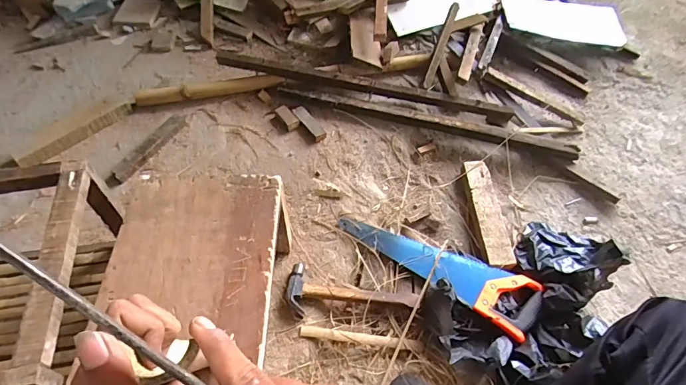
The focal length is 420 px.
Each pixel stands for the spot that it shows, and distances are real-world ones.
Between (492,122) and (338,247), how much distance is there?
0.536 m

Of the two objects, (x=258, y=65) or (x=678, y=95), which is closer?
(x=258, y=65)

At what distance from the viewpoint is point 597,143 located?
107.9 centimetres

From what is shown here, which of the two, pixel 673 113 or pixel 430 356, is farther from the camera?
pixel 673 113

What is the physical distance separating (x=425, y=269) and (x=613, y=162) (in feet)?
1.987

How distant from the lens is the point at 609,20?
1.235m

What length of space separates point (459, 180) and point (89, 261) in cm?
78.9

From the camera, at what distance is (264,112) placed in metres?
1.047

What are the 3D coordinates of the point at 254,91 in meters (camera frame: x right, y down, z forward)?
(-0.228, -0.260, 1.068)

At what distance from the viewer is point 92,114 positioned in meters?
1.002

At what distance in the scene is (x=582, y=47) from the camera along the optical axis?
124.5 cm

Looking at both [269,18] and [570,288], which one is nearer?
[570,288]

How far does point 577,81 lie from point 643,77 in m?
0.207

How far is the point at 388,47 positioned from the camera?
1.078 metres

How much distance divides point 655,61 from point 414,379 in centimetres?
122.0

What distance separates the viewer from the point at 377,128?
101.9cm

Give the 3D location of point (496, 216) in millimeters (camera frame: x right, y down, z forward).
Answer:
(328, 50, 890)

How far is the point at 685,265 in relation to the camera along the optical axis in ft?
2.882

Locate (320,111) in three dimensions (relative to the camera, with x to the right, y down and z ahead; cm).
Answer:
(-5.6, -20.3, 104.7)

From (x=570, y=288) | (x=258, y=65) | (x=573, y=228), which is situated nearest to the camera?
(x=570, y=288)

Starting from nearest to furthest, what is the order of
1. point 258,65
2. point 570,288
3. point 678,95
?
point 570,288 < point 258,65 < point 678,95

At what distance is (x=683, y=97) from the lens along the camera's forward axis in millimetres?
1176

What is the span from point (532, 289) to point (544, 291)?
26mm
